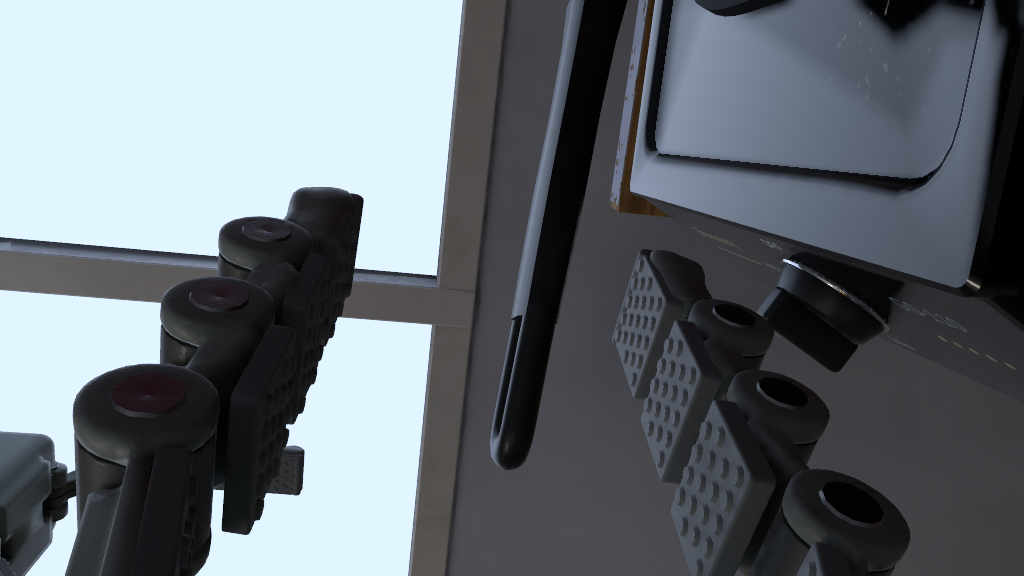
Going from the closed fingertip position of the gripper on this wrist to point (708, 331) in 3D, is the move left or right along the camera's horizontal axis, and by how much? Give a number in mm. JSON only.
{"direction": "right", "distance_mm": 37}

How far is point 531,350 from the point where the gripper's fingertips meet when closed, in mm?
90

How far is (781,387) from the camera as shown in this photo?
0.395ft

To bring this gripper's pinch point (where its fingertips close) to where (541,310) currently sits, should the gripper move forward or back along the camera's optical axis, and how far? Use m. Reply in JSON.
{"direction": "forward", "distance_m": 0.090}

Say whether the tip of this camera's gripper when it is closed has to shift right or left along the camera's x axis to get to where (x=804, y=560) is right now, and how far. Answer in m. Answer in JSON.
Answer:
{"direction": "right", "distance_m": 0.038}

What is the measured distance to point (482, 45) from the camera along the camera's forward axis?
33.45 inches

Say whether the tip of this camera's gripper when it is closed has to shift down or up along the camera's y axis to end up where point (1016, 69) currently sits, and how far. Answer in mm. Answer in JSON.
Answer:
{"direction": "up", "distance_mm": 52}

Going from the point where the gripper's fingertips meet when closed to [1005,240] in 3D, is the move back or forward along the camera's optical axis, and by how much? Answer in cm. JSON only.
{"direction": "forward", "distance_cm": 2.9}

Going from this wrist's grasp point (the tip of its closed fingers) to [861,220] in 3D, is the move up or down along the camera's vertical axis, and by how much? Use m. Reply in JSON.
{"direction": "up", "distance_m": 0.024}

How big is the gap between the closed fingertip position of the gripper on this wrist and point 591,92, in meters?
0.13

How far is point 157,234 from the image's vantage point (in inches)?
36.28

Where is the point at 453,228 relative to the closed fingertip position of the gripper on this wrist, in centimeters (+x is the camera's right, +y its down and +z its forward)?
(-6.3, -7.1, 74.5)

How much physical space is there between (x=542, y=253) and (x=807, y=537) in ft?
0.51

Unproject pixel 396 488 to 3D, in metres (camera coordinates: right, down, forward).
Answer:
(-0.150, 0.260, 1.031)

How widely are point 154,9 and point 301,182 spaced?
23.8 cm

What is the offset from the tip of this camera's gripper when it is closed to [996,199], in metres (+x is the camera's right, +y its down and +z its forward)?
(0.112, -0.024, 0.028)

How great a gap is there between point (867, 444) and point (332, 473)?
2.263ft

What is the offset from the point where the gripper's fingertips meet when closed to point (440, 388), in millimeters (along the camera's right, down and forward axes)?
(-81, 115, 790)

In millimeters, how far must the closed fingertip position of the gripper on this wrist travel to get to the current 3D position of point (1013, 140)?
122

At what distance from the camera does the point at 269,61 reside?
2.913ft
